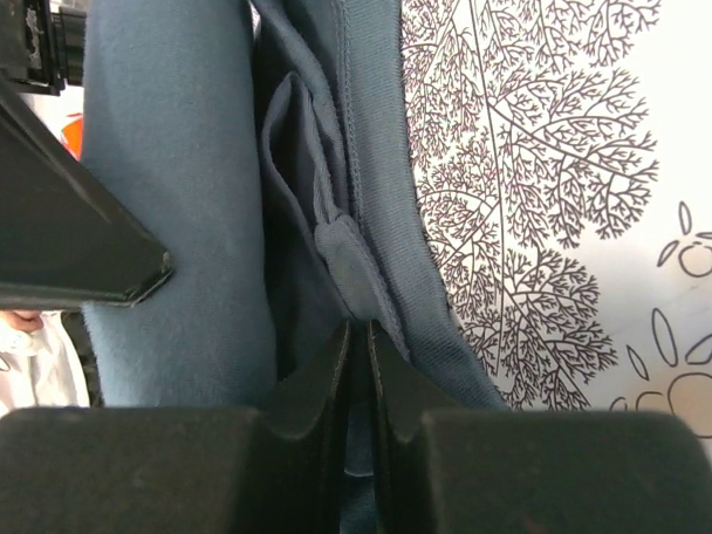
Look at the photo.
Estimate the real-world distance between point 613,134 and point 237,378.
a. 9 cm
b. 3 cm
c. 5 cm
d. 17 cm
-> a.
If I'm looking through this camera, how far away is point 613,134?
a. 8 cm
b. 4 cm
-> a.
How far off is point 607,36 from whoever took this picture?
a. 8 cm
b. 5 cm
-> a.
